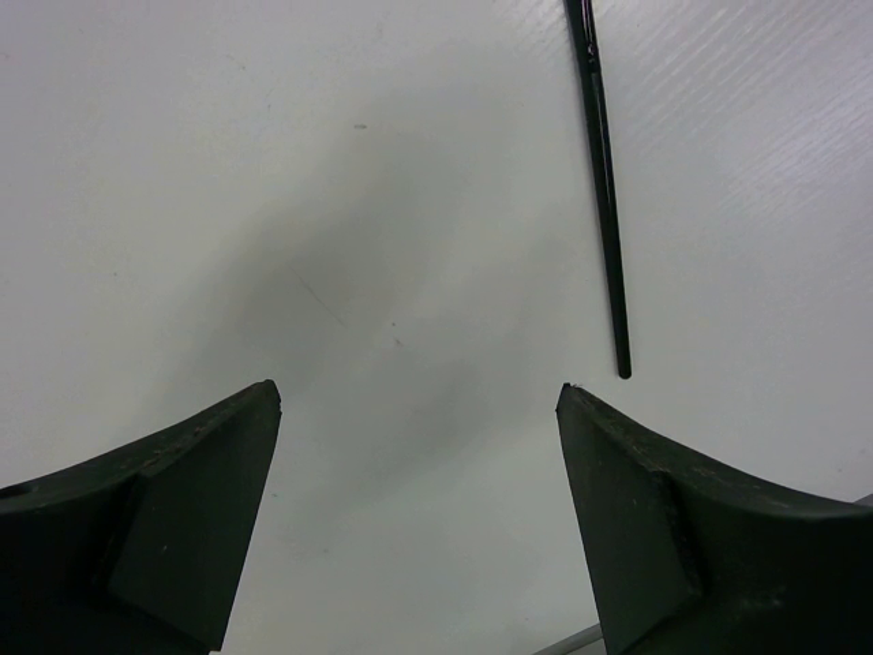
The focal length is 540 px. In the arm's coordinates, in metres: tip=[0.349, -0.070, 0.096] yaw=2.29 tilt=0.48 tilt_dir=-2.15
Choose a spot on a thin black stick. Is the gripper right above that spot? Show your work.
Thin black stick: pixel (589, 60)
Going straight down, the gripper lands at: (452, 289)
Offset right in the image ~ 0.048 m
Offset up in the image ~ 0.088 m
Image right, in the arm's axes = (cos(yaw), sin(yaw)) = (cos(2.29), sin(2.29)) = (-0.659, 0.752)
Image up, in the arm's axes = (-sin(yaw), cos(yaw)) = (-0.752, -0.659)
Move = offset right * image right + offset up * image up = 0.048 * (-0.659, 0.752) + 0.088 * (-0.752, -0.659) = (-0.098, -0.022) m
Target = tip + move = (0.349, -0.070) + (-0.098, -0.022) = (0.251, -0.092) m
Distance to move = sqrt((-0.098)**2 + (-0.022)**2) = 0.100 m
Lined up (within 0.02 m)? 0.100 >= 0.02, so no
